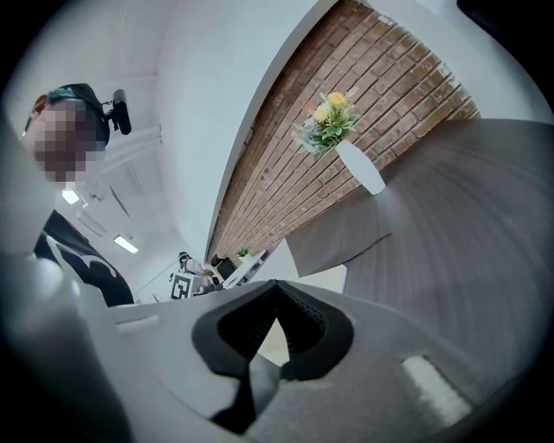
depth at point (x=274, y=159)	30 inches.
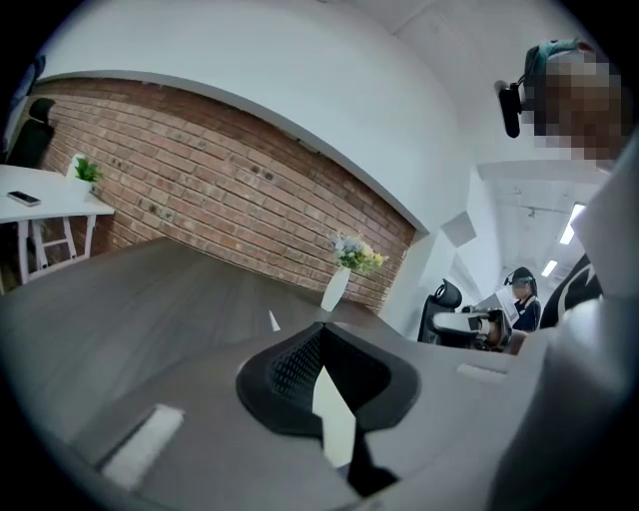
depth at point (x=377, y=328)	26 inches.
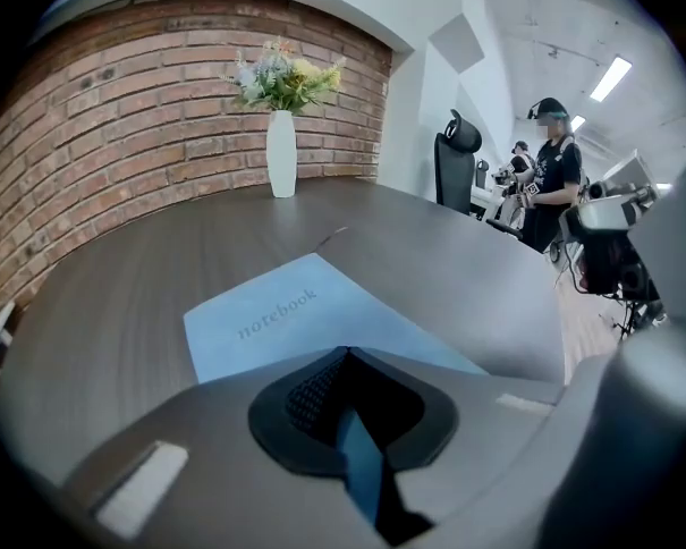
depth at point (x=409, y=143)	25 inches.
